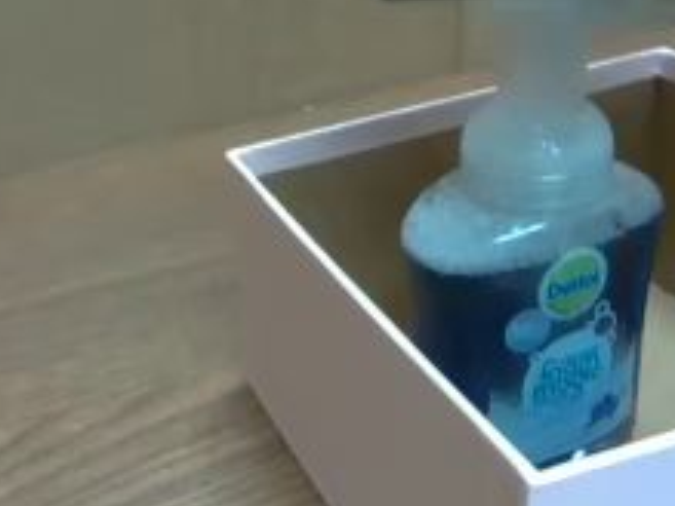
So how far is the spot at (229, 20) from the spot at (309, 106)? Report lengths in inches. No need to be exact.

About 3 in.

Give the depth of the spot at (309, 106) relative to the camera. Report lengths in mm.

About 662 mm.

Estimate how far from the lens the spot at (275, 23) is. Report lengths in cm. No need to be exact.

About 63 cm.

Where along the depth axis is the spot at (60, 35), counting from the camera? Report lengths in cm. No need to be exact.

About 57 cm.

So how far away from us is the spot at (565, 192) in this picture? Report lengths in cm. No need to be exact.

About 30 cm.

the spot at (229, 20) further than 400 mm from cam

Yes.

